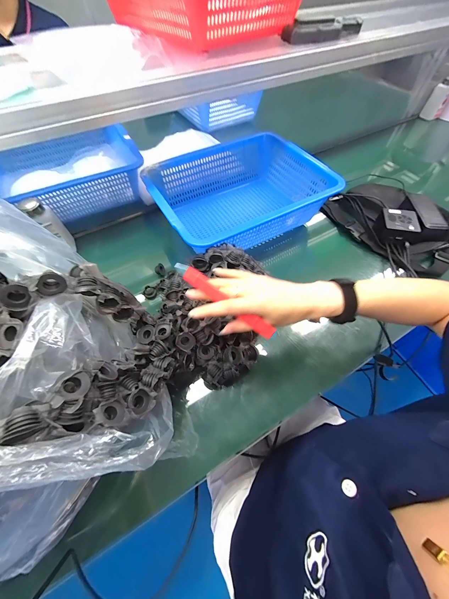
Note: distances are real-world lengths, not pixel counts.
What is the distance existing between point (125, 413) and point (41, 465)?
78mm

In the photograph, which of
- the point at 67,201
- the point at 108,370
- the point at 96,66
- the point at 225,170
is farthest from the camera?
the point at 225,170

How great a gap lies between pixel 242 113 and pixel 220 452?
1094 mm

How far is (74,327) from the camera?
0.840 ft

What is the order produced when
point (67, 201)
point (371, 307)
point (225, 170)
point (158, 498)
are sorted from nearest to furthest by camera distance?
point (371, 307)
point (158, 498)
point (67, 201)
point (225, 170)

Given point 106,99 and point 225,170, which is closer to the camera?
point 106,99

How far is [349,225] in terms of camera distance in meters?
0.59

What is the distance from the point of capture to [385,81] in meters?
1.08

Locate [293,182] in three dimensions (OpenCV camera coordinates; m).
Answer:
(0.186, -0.315, 0.631)

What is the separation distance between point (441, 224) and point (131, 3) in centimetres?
77.7

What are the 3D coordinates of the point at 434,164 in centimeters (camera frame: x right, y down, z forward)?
(97.8, -63.1, 108.9)

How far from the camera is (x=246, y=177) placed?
0.70 m

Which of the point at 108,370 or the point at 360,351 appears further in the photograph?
the point at 360,351

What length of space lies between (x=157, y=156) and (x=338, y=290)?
0.80 metres

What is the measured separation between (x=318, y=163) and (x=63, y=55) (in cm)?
55.5

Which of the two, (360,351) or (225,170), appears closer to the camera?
(360,351)

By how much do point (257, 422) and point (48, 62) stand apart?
0.73m

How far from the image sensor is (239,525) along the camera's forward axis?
1.261ft

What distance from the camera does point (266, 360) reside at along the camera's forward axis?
437 millimetres

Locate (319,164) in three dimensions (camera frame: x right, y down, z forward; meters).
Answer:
(0.226, -0.322, 0.557)

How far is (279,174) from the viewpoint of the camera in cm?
66.2

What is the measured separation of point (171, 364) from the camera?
13.50 inches

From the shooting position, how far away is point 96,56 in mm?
433
